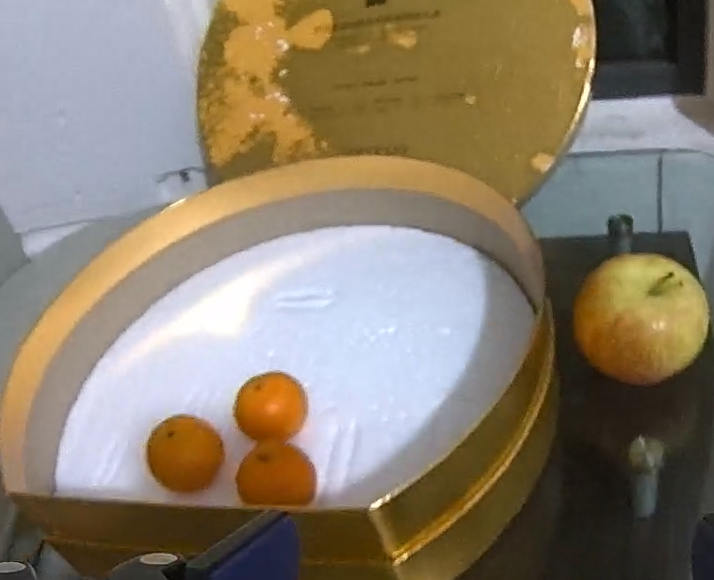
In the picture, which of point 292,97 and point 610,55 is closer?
point 292,97

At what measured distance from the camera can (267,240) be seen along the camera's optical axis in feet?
1.928

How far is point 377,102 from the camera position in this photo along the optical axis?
0.566 meters

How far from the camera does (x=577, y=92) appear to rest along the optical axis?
0.507 m

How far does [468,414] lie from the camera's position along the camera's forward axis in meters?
0.390

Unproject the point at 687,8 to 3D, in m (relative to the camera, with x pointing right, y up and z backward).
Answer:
(0.308, 0.286, -0.604)

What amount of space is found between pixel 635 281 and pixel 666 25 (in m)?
0.402

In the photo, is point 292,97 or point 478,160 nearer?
point 478,160

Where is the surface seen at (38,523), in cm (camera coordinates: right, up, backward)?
(-18.5, -12.3, -35.5)

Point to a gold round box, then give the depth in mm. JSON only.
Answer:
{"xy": [451, 514], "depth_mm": 312}

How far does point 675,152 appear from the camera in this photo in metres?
0.606

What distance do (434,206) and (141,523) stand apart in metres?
0.303

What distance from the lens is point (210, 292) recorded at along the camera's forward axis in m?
0.560

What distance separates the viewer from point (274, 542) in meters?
0.117

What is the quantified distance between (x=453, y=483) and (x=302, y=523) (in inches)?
2.73

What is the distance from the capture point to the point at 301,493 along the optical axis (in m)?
0.352

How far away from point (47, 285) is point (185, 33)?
269 millimetres

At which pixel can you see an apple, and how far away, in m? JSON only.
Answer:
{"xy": [640, 318], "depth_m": 0.357}
